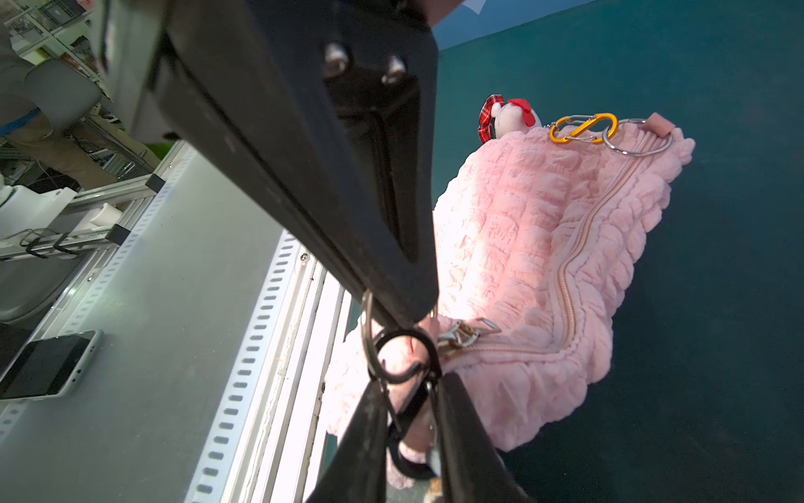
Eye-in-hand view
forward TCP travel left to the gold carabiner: 15.8 cm
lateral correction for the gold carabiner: right
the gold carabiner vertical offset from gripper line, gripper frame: 5.6 cm up
